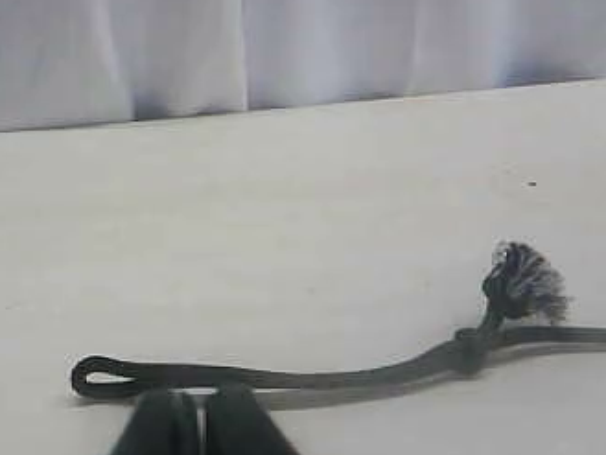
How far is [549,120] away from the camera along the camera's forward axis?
0.675m

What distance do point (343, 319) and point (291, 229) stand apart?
95 mm

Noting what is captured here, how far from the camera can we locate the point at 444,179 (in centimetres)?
59.8

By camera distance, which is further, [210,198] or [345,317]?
[210,198]

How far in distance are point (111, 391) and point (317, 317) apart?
0.374ft

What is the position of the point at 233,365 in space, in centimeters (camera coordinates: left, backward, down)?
(3.4, -43.4, 6.7)

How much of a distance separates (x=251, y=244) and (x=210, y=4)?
0.207 m

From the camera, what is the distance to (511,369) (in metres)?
0.432

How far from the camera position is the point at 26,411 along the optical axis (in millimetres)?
405

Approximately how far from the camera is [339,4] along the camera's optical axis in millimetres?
677

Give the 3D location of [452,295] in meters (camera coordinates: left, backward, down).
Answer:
(-0.077, -0.484, 0.036)

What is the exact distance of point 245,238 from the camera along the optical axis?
537 mm

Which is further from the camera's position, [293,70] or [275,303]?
[293,70]

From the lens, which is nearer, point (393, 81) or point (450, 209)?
point (450, 209)

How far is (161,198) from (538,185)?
0.776 ft

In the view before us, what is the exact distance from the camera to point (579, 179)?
59.4 cm

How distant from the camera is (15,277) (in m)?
0.503
